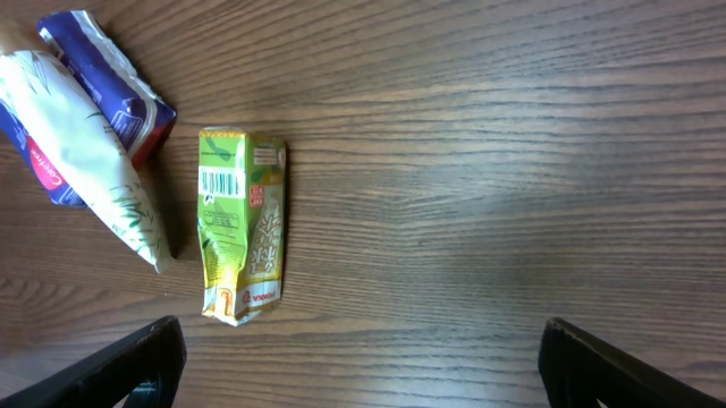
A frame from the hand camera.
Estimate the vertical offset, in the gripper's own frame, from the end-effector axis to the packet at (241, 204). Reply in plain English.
In gripper coordinates, the vertical correction needed to align with the packet at (241, 204) is 1.2 inches down.

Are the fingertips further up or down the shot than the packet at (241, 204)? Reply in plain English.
The fingertips are further down in the shot.

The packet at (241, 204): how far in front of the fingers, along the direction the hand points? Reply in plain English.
In the pointing direction, the distance still to close between the jaws and the packet at (241, 204) is 5.8 inches.

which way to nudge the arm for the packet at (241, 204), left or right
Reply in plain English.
Relative to my fingers, the packet at (241, 204) is on my left.

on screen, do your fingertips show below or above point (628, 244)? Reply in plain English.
The fingertips appear below point (628, 244) in the shot.

